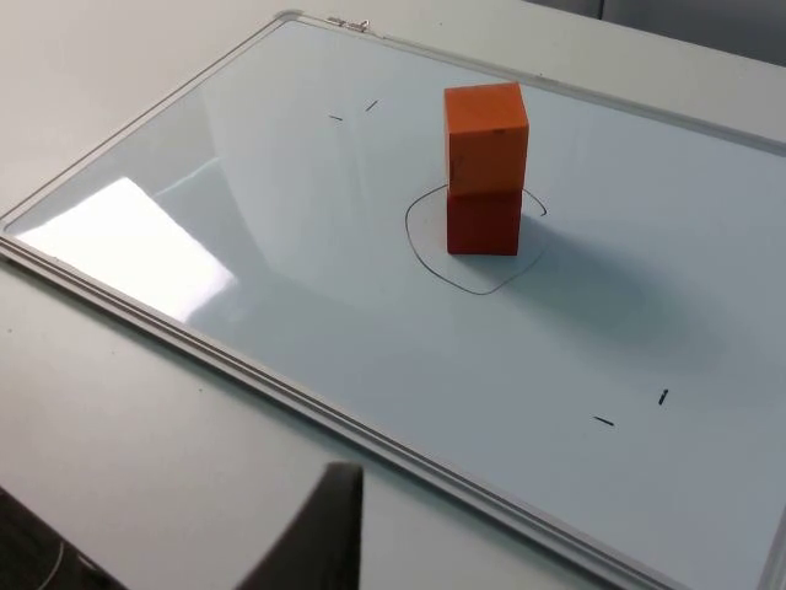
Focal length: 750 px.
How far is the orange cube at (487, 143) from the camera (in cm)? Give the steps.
Physical size ≈ 6.7 cm
Endpoints: (484, 86), (490, 192)
Size in pixels = sqrt((490 - 484)^2 + (192 - 86)^2) = 106 px
Distance = focal length * physical size / size in pixels = 750 * 6.7 / 106 = 47.4 cm
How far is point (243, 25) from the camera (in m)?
0.79
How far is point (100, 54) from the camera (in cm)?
75.8
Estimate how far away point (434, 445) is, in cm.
43.3
